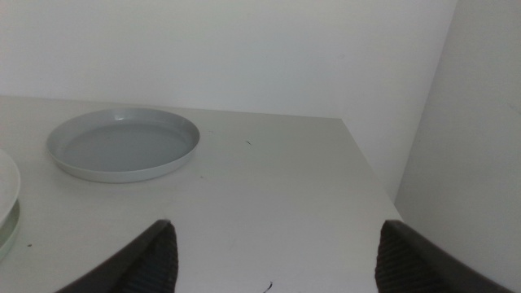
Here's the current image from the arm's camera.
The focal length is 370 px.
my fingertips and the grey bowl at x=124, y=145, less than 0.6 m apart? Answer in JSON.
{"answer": true}
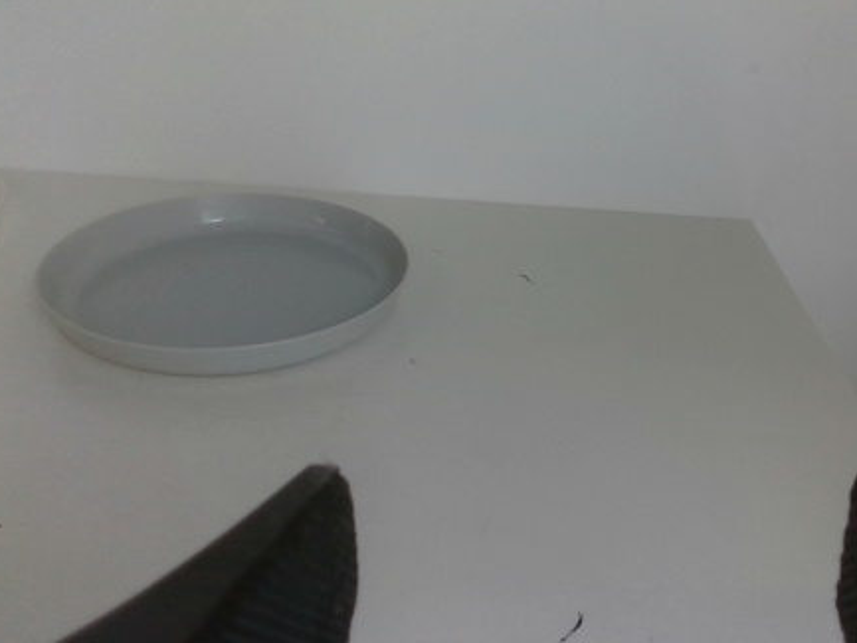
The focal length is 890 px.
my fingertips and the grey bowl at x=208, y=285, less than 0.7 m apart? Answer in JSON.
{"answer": true}
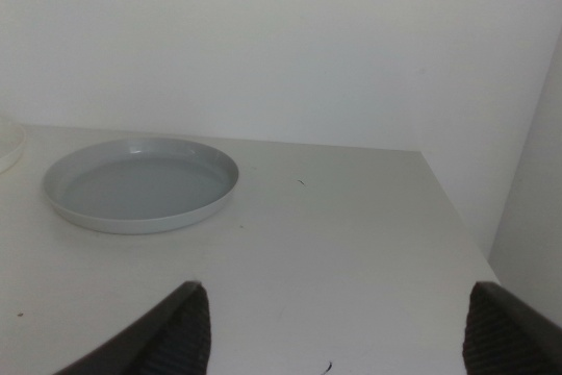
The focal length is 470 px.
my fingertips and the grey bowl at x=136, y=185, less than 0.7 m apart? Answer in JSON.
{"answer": true}
